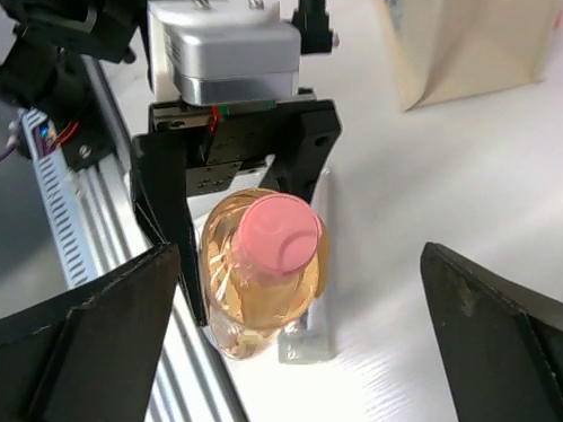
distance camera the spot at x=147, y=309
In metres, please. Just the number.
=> 0.126
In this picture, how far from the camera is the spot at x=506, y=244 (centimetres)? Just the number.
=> 41.2
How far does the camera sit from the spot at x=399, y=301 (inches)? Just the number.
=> 16.8
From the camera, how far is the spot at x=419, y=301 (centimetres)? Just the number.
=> 42.2
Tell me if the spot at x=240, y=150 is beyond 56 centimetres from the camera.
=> No.
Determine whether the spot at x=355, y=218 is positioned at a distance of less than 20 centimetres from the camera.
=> No.
